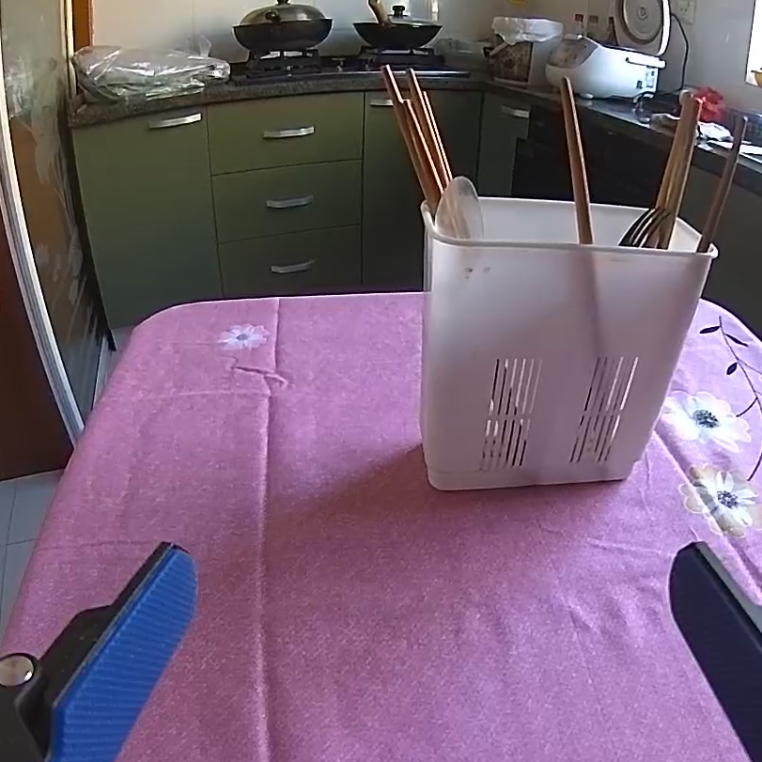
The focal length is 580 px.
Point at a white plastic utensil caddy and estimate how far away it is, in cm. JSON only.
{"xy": [549, 340], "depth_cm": 27.6}
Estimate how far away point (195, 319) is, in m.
0.489
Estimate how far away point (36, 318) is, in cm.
99.3
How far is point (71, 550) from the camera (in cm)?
27.6
